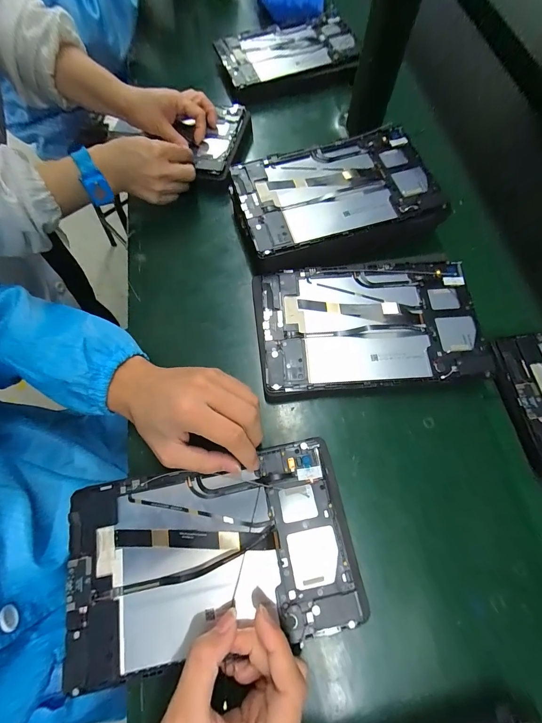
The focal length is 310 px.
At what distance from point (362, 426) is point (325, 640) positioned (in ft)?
0.628

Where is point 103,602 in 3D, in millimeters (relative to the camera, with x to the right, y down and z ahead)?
(-142, 204, 261)

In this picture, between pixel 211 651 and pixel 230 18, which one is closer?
pixel 211 651

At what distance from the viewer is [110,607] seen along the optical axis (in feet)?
0.853

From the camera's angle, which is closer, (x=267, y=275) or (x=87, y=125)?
(x=267, y=275)

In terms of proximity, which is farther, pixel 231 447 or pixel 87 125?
pixel 87 125

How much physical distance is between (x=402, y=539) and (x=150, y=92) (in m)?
0.628

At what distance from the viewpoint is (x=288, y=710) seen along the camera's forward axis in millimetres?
199

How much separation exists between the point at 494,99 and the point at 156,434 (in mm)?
1345

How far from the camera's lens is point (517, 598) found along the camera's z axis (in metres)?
0.285

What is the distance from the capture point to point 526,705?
23.8 cm

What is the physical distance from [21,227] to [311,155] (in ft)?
1.179

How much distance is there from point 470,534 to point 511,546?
41mm

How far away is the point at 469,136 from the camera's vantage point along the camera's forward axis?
1.053 metres

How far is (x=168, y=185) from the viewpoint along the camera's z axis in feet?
1.339

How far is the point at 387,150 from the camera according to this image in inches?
15.88

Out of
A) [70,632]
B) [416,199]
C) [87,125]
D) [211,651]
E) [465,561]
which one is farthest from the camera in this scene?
[87,125]

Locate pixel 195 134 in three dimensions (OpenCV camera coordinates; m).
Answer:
(-0.110, -0.331, 0.452)

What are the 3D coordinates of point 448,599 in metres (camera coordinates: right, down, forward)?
(0.161, 0.217, 0.281)

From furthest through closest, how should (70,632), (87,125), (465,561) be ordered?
(87,125), (465,561), (70,632)

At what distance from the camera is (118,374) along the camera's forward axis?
30.3cm

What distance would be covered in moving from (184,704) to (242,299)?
357 millimetres

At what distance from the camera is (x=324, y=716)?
25.0 cm
